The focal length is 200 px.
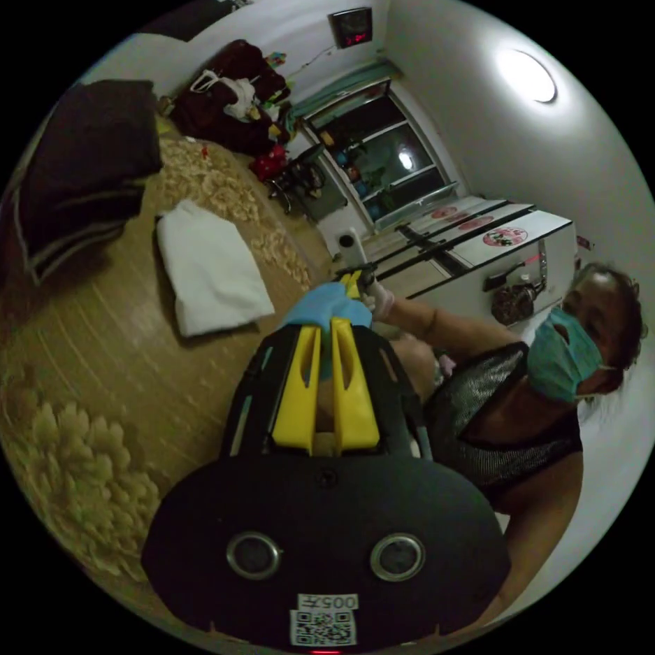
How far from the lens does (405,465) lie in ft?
0.159

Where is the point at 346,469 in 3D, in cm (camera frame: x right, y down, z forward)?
(0.5, 4.1, 4.8)

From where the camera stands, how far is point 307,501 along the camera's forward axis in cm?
4.1

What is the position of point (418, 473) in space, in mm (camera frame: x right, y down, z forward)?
(27, 44, 46)

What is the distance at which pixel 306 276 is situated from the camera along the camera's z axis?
91.2cm

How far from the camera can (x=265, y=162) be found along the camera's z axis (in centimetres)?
184.5

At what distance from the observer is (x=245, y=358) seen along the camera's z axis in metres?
0.436

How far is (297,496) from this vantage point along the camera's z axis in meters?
0.042

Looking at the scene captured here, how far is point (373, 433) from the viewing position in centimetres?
6.4

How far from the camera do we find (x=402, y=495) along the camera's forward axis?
0.134 feet

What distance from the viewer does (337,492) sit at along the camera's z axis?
4.3 cm
